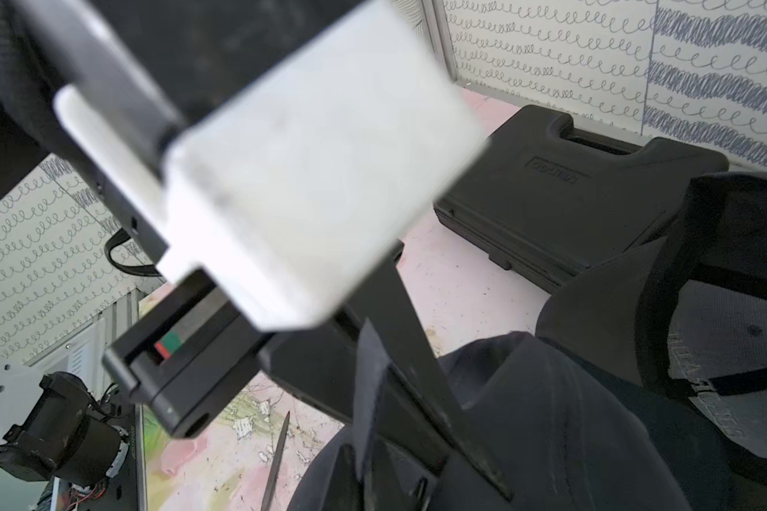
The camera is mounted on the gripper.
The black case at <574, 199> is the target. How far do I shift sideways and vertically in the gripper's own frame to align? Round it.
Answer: Shift 22cm right and 5cm down.
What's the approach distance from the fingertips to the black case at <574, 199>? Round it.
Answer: 31cm or so.
